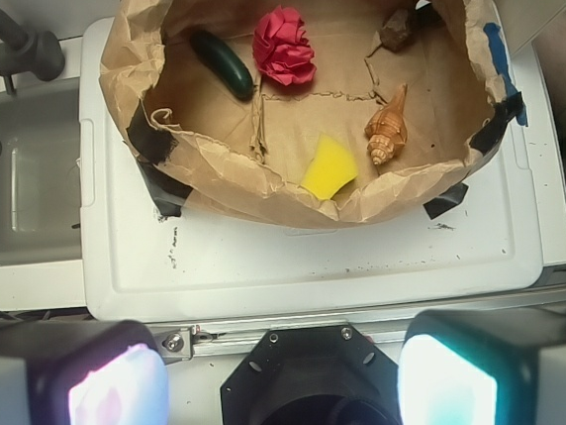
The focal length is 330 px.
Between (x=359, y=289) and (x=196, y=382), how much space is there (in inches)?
6.34

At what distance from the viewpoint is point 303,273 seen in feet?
0.916

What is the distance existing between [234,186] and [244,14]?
0.703 feet

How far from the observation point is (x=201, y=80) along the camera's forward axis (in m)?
0.295

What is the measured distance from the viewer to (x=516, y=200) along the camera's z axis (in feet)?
0.949

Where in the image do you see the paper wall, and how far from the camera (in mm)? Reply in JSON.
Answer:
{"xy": [266, 187], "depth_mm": 159}

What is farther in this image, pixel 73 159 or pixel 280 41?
pixel 73 159

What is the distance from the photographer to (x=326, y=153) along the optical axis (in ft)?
0.847

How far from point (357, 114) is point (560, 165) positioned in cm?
20.5

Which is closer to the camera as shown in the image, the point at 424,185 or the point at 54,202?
the point at 424,185

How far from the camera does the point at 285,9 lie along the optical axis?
0.832ft

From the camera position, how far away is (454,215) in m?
0.287

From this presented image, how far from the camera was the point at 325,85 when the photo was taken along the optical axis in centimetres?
29.7

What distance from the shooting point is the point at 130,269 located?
0.279m

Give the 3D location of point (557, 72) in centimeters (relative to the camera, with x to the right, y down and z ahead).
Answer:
(39.0, -19.9, 43.8)

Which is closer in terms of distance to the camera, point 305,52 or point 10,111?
point 305,52

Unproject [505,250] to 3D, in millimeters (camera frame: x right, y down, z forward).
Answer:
(197, 33, 284)

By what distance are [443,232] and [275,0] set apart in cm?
25.4
